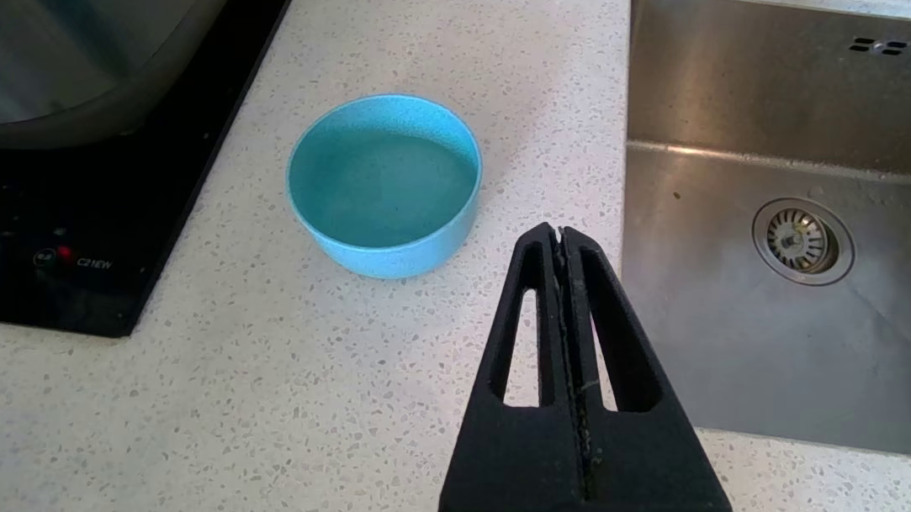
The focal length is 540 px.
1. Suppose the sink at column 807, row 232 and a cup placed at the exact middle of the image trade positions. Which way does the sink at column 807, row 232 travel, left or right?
Left
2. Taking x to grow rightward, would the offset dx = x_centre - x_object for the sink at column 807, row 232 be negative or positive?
Negative
